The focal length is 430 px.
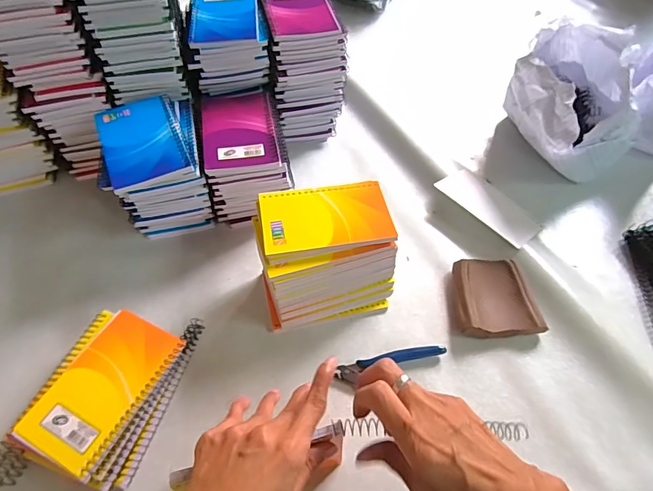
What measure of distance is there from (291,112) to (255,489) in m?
0.485

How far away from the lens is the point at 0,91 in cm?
48.6

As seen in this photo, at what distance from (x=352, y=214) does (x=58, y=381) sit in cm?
31.5

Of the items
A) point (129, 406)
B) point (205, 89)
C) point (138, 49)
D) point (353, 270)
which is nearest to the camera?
point (129, 406)

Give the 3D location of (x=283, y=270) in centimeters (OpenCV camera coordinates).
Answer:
(-4.1, 2.4, 41.1)

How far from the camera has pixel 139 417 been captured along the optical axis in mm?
380

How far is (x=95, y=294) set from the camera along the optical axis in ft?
1.586

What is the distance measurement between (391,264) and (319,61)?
0.280 metres

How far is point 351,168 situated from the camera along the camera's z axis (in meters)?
0.621

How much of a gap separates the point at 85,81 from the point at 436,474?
539 mm

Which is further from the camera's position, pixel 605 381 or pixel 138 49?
pixel 138 49

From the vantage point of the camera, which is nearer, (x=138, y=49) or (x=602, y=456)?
(x=602, y=456)

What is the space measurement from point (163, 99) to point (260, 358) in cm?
32.1

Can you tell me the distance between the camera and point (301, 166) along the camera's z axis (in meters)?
0.621

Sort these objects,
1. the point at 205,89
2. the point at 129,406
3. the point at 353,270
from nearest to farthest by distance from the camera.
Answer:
the point at 129,406 < the point at 353,270 < the point at 205,89

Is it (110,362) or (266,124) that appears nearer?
(110,362)

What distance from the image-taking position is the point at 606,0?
39.95 inches

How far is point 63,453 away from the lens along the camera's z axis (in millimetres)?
345

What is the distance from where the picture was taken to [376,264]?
0.445 m

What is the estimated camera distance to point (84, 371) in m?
0.393

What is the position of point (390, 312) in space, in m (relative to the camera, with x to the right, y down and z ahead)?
(0.071, 0.074, 0.481)

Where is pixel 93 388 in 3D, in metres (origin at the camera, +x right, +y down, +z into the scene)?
(-0.209, 0.128, 0.381)

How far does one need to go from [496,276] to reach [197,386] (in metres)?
0.344
